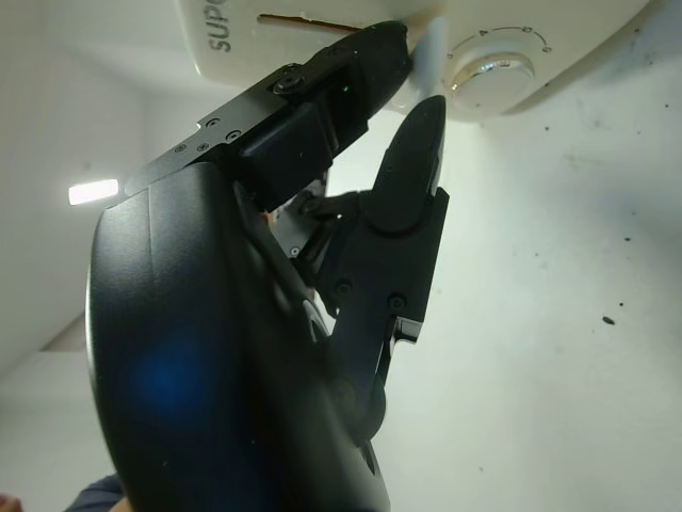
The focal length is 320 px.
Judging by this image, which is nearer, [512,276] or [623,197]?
[623,197]

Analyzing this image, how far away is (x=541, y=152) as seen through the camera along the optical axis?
13.1 centimetres

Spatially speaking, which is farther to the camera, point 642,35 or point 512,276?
point 512,276

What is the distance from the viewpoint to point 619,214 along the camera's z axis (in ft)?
0.341

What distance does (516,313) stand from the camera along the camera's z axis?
145 millimetres

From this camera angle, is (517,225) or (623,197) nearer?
(623,197)

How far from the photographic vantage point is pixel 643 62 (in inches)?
3.79

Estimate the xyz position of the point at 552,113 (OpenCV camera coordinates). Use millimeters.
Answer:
(89, -54, 127)

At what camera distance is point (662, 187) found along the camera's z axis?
0.304 feet

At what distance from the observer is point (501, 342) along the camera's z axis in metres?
0.154

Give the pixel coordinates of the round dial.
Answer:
[490, 73]

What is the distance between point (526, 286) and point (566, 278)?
19 mm

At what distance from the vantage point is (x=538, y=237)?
0.436ft

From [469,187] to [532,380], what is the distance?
9.9 centimetres

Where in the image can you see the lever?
(432, 48)

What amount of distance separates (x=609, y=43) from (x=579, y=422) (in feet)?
0.448

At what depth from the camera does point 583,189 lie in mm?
115

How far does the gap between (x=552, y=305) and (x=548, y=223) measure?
0.109 feet

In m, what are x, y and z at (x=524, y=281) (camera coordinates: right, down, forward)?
(0.085, 0.015, 0.140)
